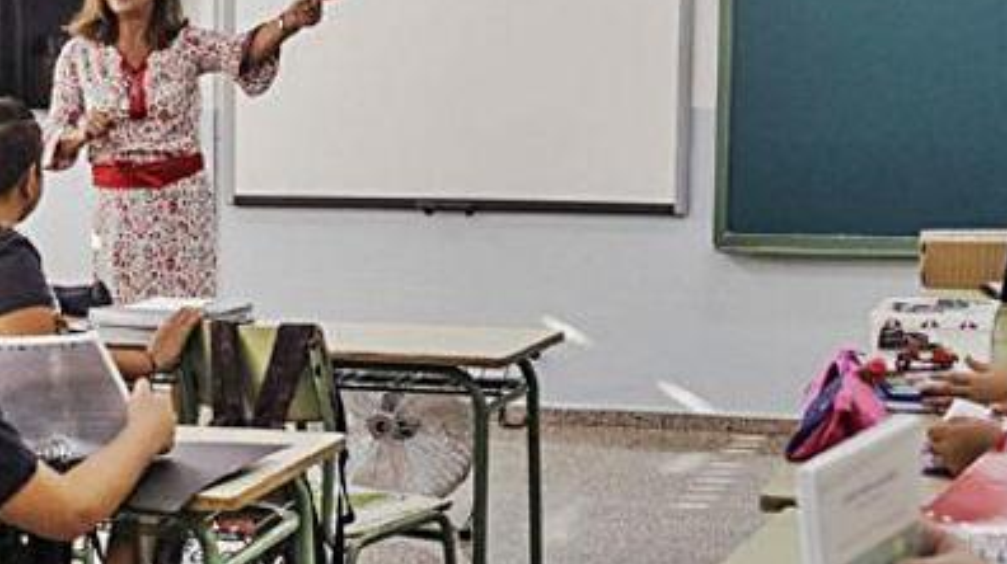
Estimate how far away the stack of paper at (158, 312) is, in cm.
431.6
